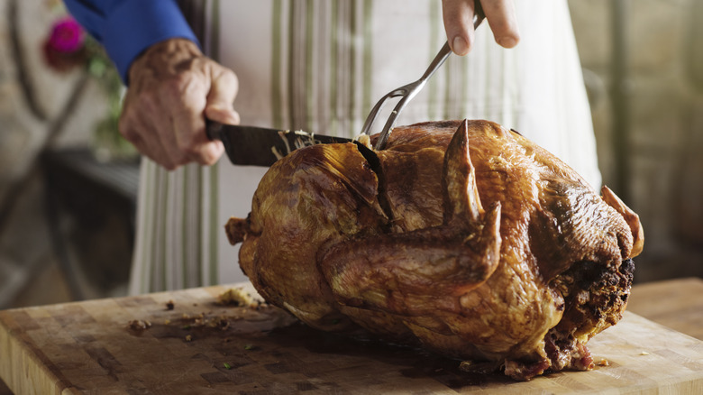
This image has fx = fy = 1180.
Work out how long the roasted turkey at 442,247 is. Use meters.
0.349 meters

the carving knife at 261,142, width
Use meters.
0.038 meters

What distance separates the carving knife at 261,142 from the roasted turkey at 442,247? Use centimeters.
31.6 centimeters

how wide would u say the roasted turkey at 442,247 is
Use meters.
0.200 meters

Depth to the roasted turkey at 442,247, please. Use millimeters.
972 millimeters

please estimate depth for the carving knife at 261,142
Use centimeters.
122.1 centimeters

